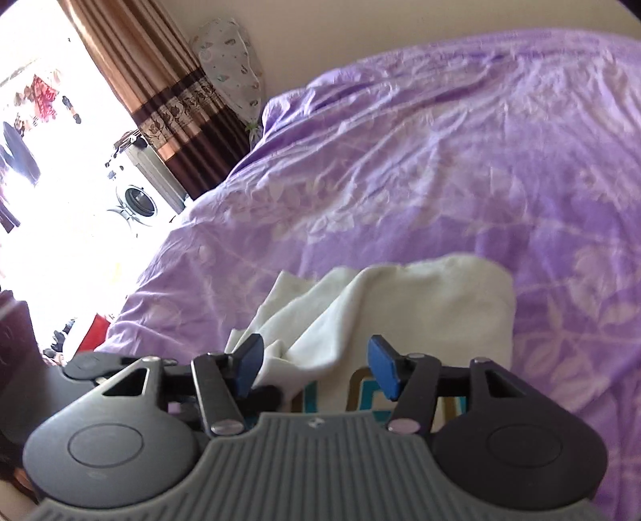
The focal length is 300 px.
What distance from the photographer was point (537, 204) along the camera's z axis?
0.787 ft

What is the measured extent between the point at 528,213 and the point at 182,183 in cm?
152.8

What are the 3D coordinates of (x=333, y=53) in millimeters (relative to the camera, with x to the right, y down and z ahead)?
(98, -1213, 1376)

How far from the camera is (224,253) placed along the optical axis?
40.1 centimetres

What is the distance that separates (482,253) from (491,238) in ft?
0.067

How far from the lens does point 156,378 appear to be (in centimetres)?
7.1

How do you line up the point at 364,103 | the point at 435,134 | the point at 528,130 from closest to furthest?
the point at 528,130, the point at 435,134, the point at 364,103

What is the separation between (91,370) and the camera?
15.5 centimetres

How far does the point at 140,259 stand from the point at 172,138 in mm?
1186

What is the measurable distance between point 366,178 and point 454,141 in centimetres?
13.7

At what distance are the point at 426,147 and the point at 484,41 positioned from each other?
632 mm

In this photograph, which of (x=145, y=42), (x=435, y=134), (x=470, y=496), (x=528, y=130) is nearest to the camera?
(x=470, y=496)

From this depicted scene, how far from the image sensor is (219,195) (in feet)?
1.563

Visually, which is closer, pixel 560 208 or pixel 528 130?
pixel 560 208

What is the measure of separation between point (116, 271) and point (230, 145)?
1.499 metres

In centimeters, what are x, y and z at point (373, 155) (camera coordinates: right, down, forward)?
(8.1, -16.1, 40.0)

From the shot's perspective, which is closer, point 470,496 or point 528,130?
point 470,496

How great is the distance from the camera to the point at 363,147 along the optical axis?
42.4 cm

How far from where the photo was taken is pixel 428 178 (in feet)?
1.063

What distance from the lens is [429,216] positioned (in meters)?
0.292

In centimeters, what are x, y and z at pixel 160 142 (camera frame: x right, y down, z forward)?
(-77.6, -63.2, 125.3)

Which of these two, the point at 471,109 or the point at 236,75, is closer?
the point at 471,109

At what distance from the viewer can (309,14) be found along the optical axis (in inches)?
47.72
